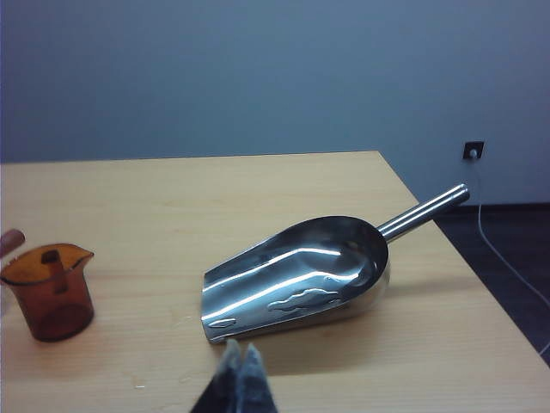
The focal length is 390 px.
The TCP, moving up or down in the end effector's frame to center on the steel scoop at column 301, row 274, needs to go 15.8 centimetres down.
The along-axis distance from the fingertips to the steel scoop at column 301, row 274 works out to 20.9 centimetres.
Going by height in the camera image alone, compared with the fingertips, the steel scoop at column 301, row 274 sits higher.
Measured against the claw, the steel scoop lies right.
